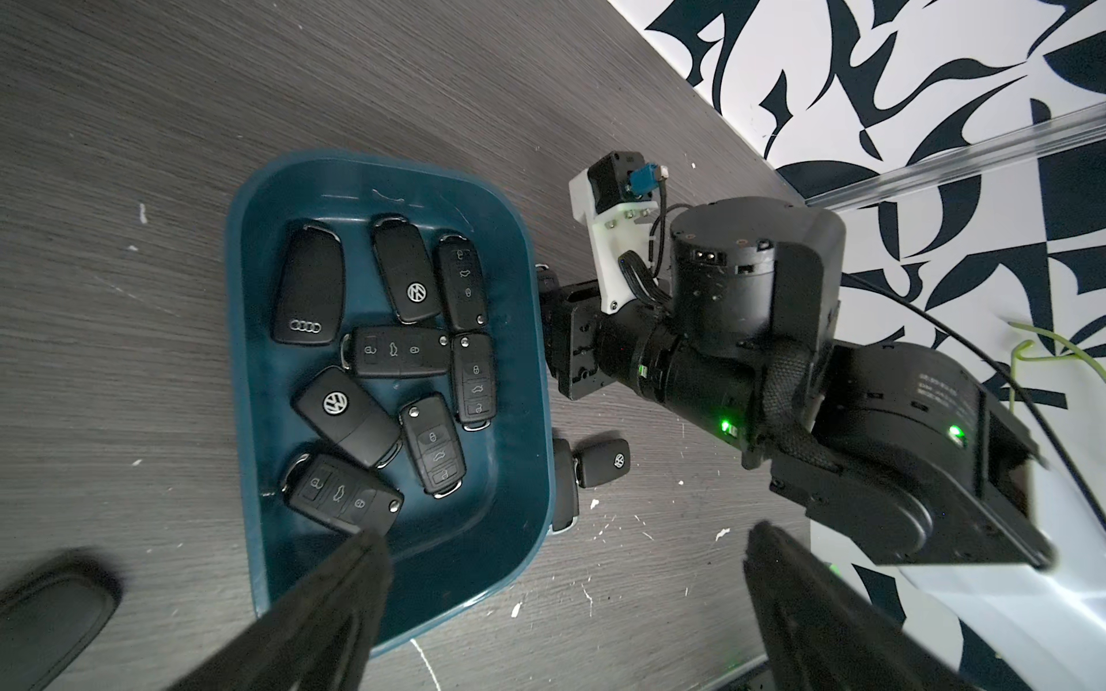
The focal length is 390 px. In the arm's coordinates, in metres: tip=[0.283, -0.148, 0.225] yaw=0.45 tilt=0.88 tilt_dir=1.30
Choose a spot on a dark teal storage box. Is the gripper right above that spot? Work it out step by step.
Dark teal storage box: at (455, 539)
Where the gripper would land: (372, 458)
Error right in the image ≈ 0.060 m
Error up in the image ≈ -0.058 m
Image right, in the arm's axes = (cos(yaw), sin(yaw)) = (cos(0.45), sin(0.45)) = (0.900, 0.435)
Image up, in the arm's axes = (-sin(yaw), cos(yaw)) = (-0.435, 0.900)
Move = error right * image right + error up * image up = 0.060 * (0.900, 0.435) + (-0.058) * (-0.435, 0.900) = (0.079, -0.026) m
Goal = tip + move = (0.283, -0.148) + (0.079, -0.026) = (0.362, -0.174) m
Distance to move = sqrt(0.079^2 + (-0.026)^2) = 0.083 m
Lined up (within 0.02 m)? 0.083 >= 0.02, so no
